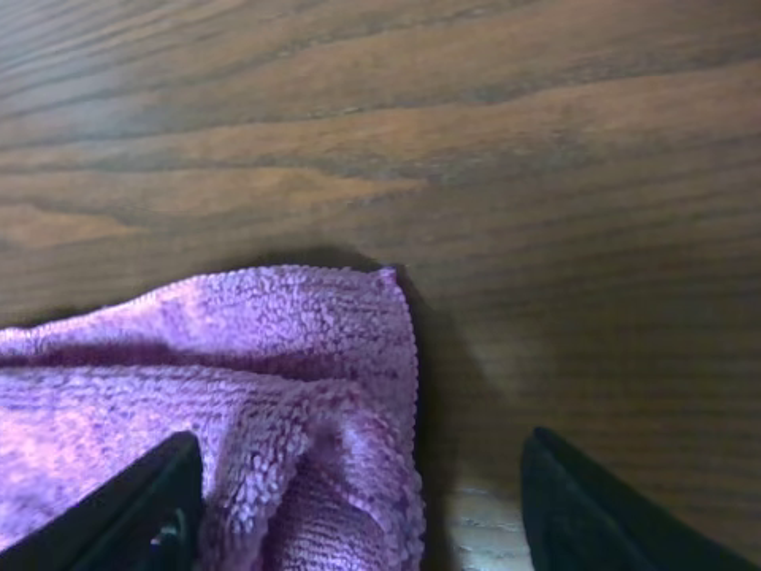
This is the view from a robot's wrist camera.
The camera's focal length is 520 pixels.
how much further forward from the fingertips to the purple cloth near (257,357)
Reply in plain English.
Approximately 0.034 m.
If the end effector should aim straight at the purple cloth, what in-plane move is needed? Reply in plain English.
Slide 0.023 m left and 0.003 m up.
